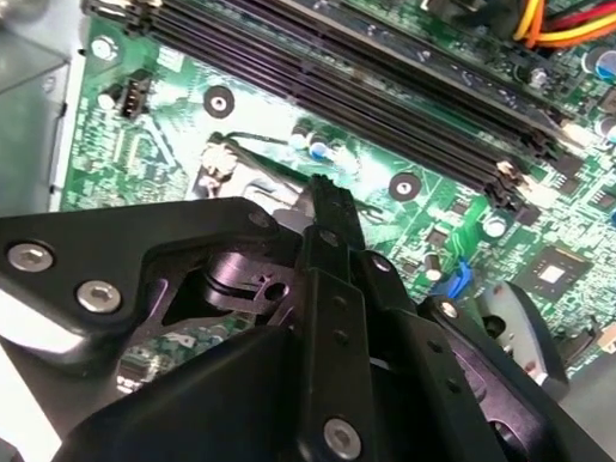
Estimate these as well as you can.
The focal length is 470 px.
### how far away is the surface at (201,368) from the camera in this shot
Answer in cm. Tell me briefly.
About 7.1 centimetres.

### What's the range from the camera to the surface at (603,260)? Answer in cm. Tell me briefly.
18.9 centimetres.

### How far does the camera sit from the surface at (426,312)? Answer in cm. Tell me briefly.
Roughly 11.9 centimetres from the viewpoint.

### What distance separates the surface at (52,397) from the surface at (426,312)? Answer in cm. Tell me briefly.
I get 8.6 centimetres.

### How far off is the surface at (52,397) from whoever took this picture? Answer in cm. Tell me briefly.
Maybe 6.3 centimetres.

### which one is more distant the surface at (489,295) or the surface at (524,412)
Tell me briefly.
The surface at (489,295) is more distant.

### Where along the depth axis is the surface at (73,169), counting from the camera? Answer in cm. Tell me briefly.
I'd say 19.0 centimetres.

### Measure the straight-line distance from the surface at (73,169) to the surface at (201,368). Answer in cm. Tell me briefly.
About 15.1 centimetres.

